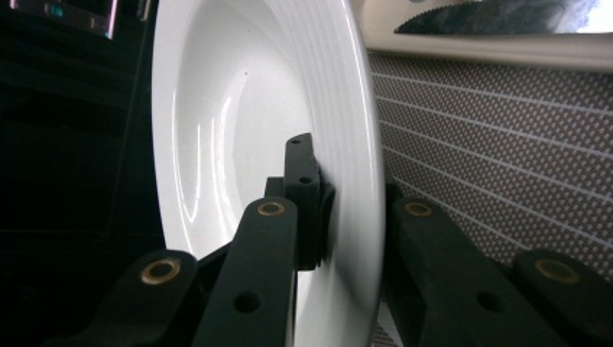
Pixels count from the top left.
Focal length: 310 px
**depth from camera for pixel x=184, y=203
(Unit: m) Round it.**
0.21

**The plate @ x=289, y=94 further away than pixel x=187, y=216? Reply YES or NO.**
NO

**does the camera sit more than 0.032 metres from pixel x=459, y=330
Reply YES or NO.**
YES

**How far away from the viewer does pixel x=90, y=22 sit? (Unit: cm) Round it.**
134

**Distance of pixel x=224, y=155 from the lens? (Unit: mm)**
200

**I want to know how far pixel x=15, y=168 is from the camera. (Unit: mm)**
1140

